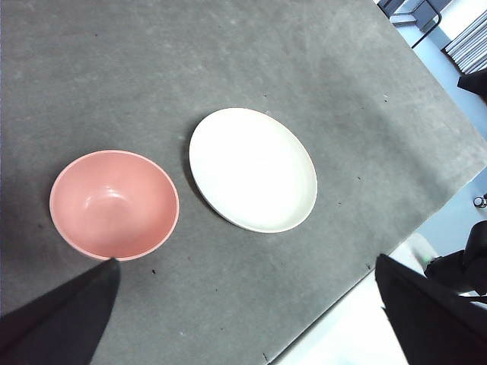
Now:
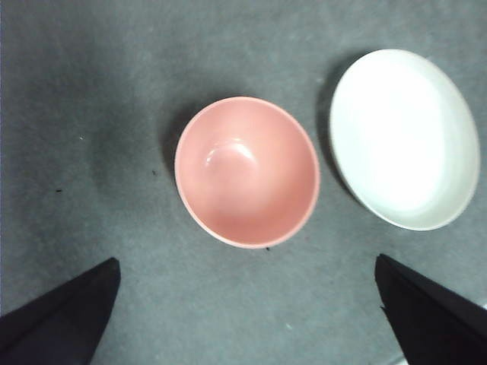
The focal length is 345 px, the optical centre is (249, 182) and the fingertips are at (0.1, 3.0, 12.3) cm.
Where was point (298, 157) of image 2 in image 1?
[162, 191]
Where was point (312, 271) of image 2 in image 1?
[197, 283]
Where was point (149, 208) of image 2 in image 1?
[38, 255]
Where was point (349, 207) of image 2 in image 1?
[222, 227]
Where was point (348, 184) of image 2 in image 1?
[217, 209]
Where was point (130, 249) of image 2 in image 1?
[23, 292]
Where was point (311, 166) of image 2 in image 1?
[173, 195]
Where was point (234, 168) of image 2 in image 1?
[110, 209]
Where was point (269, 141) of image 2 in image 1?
[138, 183]
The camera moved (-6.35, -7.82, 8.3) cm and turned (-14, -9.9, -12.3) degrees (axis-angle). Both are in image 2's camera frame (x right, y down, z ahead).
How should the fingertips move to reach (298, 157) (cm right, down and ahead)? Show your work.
Match in image 1: (162, 191)
Lens distortion: small
Corrected for the turn = (162, 191) rotated by (14, 9.9, 12.3) degrees = (231, 94)
Shift in x = 231 − 298 = -67 px
Pixels from centre = 231 − 249 = -18 px
Depth = (focal length × move right − pixels from centre × move ahead) / shift = (345 × (-6.35) − (-18) × 8.3) / (-67) = (-2190.75 − (-149.4)) / (-67) = -2041.35 / (-67) = 30.5 cm
Right of the camera = (x − centre x) × depth / focal length = (298 − 249) × 30.5 / 345 = 4.3 cm
Down from the camera = (y − centre y) × depth / focal length = (157 − 182) × 30.5 / 345 = -2.2 cm
From the fingertips = (right, down, depth) − fingertips = (4.3, -2.2, 30.5) − (0.1, 3.0, 12.3) = (4.2, -5.2, 18.2) cm
Is that point where the fingertips would close? no
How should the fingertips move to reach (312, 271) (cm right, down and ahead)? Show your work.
Match in image 1: (197, 283)
Lens distortion: small
Corrected for the turn = (197, 283) rotated by (14, 9.9, 12.3) degrees = (247, 189)
Shift in y = 189 − 271 = -82 px
Pixels from centre = 189 − 182 = 7 px
Depth = (focal length × move down − pixels from centre × move ahead) / shift = (345 × (-7.82) − 7 × 8.3) / (-82) = (-2697.9 − 58.1) / (-82) = -2756 / (-82) = 33.6 cm
Right of the camera = (x − centre x) × depth / focal length = (312 − 249) × 33.6 / 345 = 6.1 cm
Down from the camera = (y − centre y) × depth / focal length = (271 − 182) × 33.6 / 345 = 8.7 cm
From the fingertips = (right, down, depth) − fingertips = (6.1, 8.7, 33.6) − (0.1, 3.0, 12.3) = (6.0, 5.7, 21.3) cm
Is that point where the fingertips would close? no
